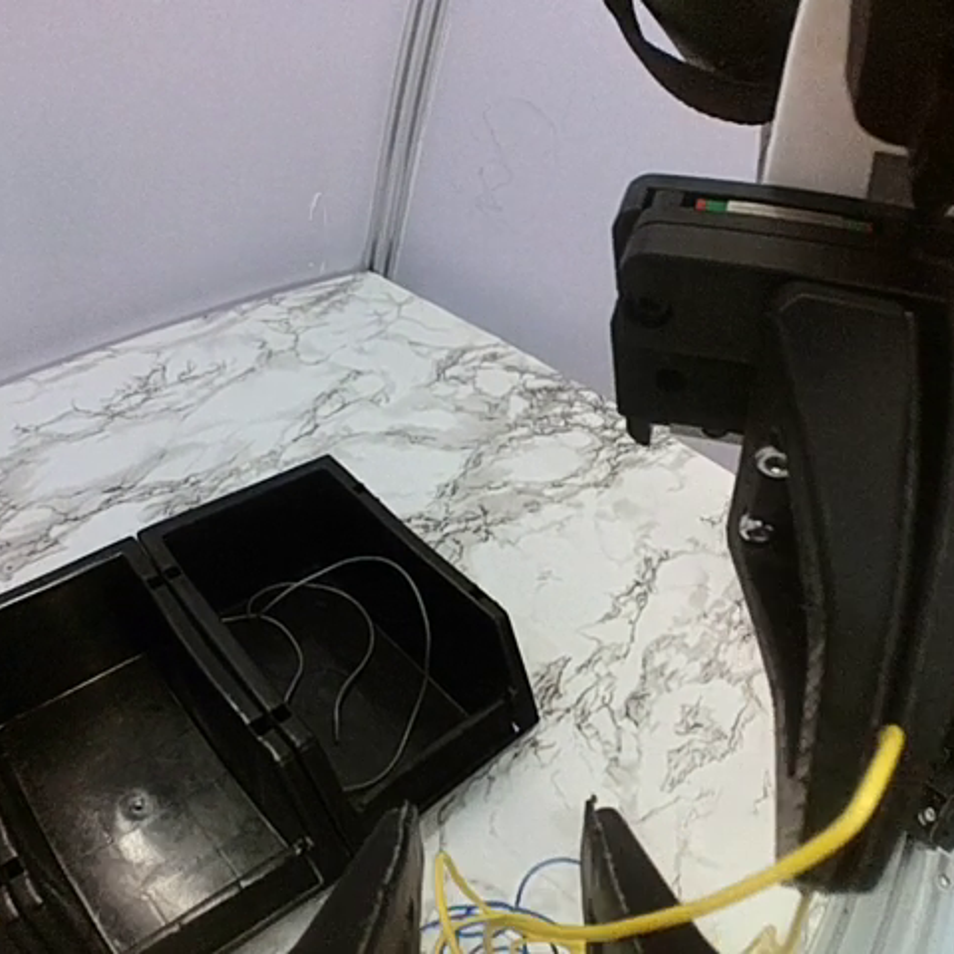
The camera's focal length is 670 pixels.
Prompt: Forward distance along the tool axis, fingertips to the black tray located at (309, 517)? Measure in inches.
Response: approximately 10.6 in

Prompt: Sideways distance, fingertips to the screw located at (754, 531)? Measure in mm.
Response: 47 mm to the right

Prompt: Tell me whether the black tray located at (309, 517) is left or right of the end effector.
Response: left

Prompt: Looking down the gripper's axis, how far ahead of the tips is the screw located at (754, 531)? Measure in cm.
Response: approximately 4.2 cm

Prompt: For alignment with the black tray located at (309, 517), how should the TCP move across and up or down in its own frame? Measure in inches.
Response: 4.2 in to the left, then 3.2 in down

